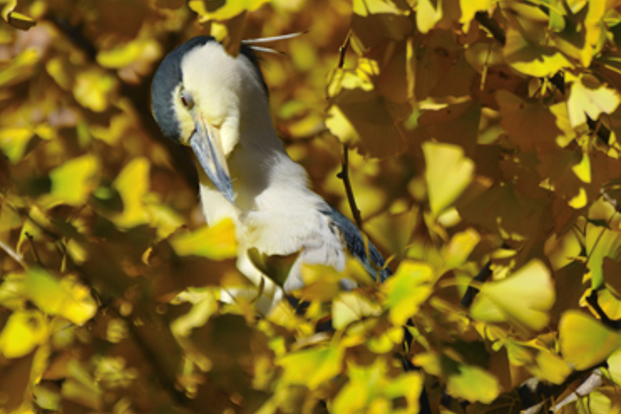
The distance from the camera to the bird at (x=251, y=170) comes out to 120.5cm.
The surface at (x=574, y=25) sits 69.5cm from the camera.
The depth at the surface at (x=347, y=372) is 61.0cm.
For the surface at (x=19, y=143) versus the surface at (x=272, y=129), closer to the camera is the surface at (x=19, y=143).
Going straight from the bird at (x=251, y=170) to the surface at (x=272, y=129) covers 6.5cm.
The distance from the surface at (x=347, y=372) to the surface at (x=574, y=25) is 21.2cm.
